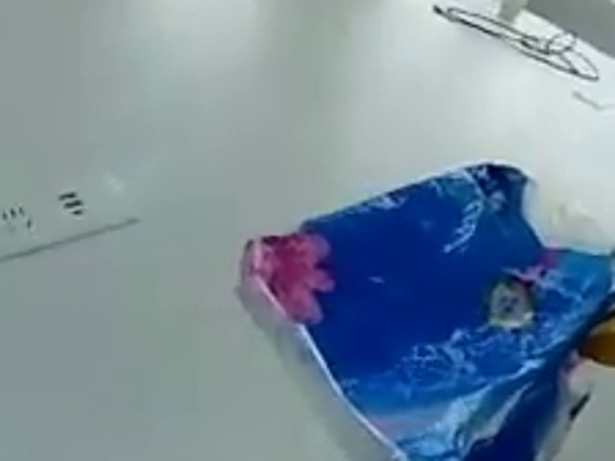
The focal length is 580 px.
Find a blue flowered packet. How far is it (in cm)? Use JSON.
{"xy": [432, 305], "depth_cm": 14.7}
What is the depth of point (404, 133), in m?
0.60
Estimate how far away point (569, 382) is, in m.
0.16
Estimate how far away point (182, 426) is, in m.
0.25
